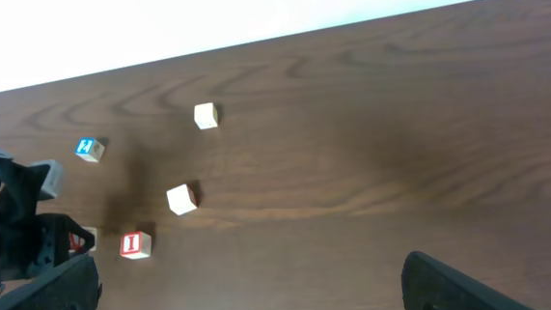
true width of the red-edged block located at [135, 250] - 0.040 meters
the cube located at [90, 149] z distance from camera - 0.523 meters
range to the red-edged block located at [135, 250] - 0.423 meters
